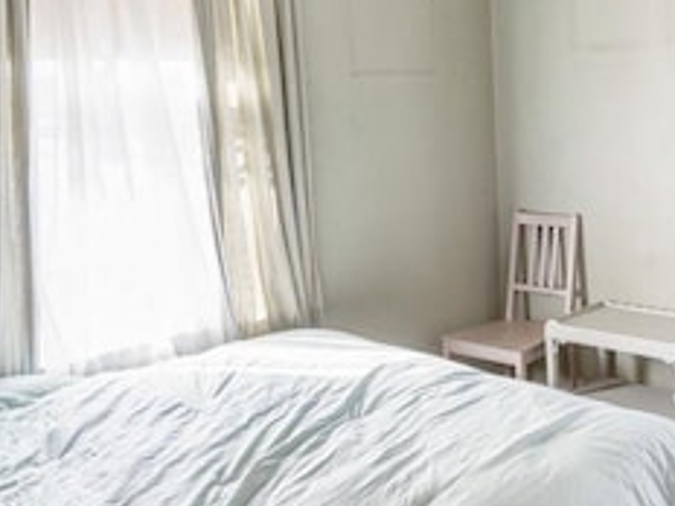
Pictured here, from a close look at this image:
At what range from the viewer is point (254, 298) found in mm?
3145

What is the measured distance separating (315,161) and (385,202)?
384 mm

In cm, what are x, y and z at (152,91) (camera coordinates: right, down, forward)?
(-57, -53, 286)

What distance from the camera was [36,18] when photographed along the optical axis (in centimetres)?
267

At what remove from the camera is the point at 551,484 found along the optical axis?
1.63 metres

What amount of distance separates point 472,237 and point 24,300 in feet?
6.28

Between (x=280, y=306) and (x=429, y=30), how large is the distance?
1350 mm

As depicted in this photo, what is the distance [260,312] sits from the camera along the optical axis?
3156 millimetres

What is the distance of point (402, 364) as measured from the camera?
242 centimetres

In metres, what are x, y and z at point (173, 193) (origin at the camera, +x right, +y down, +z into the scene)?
(-0.51, -0.21, 2.93)

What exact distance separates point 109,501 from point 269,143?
1.51 meters

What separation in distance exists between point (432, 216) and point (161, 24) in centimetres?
141

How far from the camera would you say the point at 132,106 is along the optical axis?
2.84 metres

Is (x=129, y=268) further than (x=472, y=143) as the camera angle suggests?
No

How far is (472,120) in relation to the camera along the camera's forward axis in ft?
12.5

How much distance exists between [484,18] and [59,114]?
77.0 inches

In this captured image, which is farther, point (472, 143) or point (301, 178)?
point (472, 143)

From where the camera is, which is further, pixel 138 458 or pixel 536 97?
pixel 536 97

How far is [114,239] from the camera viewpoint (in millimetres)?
2851

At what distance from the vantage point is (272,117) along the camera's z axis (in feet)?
10.2

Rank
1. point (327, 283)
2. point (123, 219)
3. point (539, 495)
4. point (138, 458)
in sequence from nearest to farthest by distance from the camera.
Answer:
point (539, 495) → point (138, 458) → point (123, 219) → point (327, 283)

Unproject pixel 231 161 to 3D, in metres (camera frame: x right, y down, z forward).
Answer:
(-0.34, -0.33, 3.04)

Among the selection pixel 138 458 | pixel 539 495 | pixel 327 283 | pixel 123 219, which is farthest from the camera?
pixel 327 283
